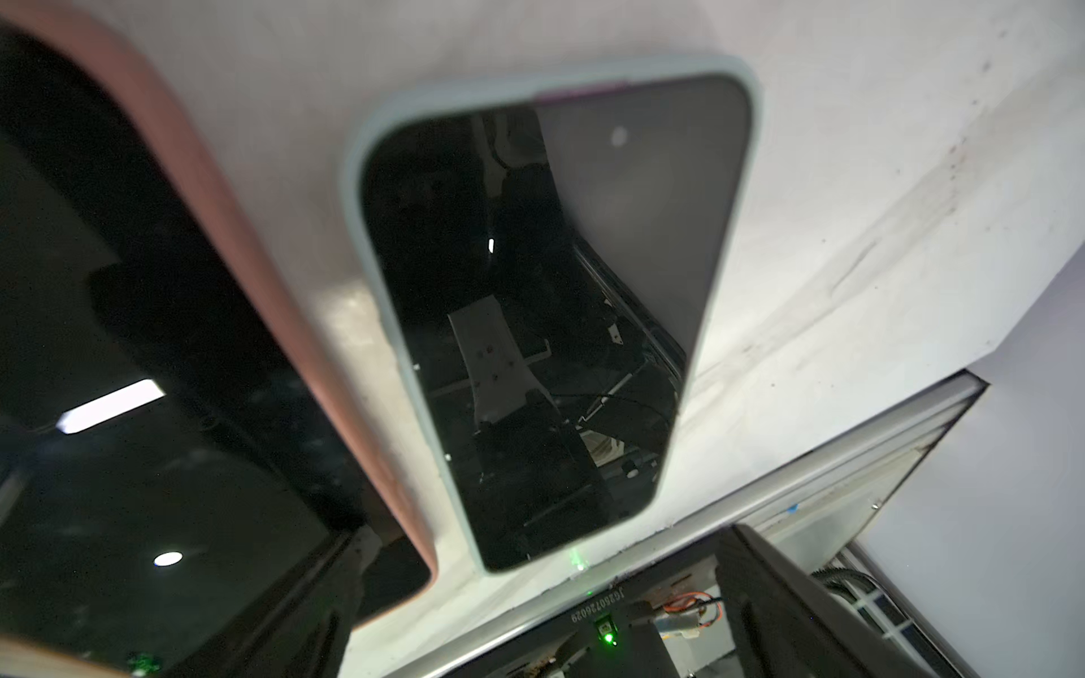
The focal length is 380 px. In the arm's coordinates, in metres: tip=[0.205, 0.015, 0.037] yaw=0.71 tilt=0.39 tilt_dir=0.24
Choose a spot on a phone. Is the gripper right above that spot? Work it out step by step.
Phone: pixel (540, 199)
Going straight down, the gripper lands at: (506, 456)
Gap right in the picture ≈ 0.009 m
Gap up in the picture ≈ 0.072 m
Picture right, in the arm's axes = (cos(yaw), sin(yaw)) = (cos(0.71), sin(0.71)) = (0.758, 0.652)
Picture up, in the arm's axes = (-sin(yaw), cos(yaw)) = (-0.652, 0.758)
Move = gap right × picture right + gap up × picture up = 0.009 × (0.758, 0.652) + 0.072 × (-0.652, 0.758) = (-0.040, 0.060) m
Goal = tip + move = (0.205, 0.015) + (-0.040, 0.060) = (0.165, 0.075) m
Distance to move = √((-0.040)² + 0.060²) = 0.072 m
Lined up (within 0.02 m)? 0.072 ≥ 0.02, so no
